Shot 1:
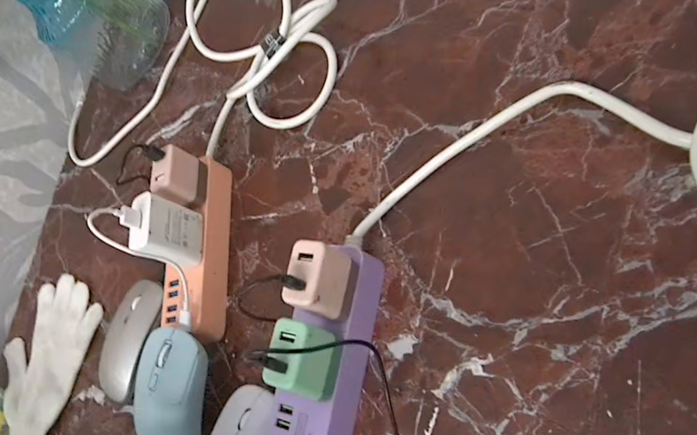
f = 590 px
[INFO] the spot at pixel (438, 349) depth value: 40.0cm
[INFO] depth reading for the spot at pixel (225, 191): 54.5cm
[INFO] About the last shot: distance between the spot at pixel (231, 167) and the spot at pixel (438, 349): 27.1cm
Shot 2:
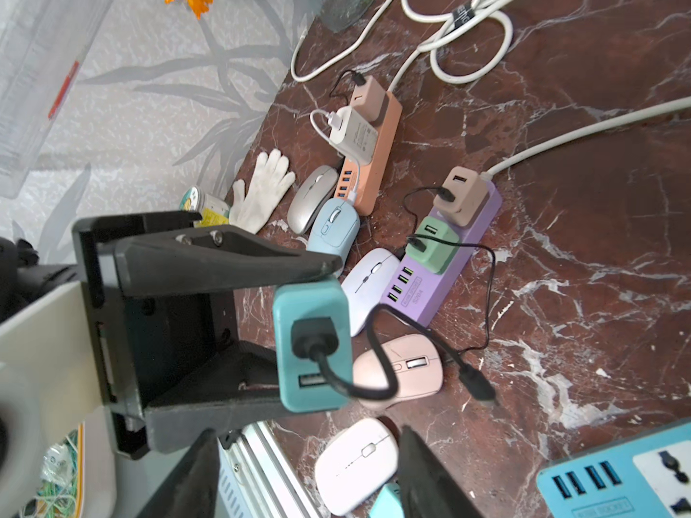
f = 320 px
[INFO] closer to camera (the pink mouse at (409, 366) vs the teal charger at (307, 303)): the teal charger
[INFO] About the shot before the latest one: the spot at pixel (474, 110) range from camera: 44.7cm
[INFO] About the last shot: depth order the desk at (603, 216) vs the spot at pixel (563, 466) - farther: the desk at (603, 216)
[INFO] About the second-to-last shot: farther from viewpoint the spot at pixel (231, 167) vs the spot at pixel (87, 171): the spot at pixel (87, 171)
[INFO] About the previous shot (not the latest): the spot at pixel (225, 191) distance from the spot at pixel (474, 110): 23.0cm
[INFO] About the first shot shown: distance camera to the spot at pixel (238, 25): 63.9cm
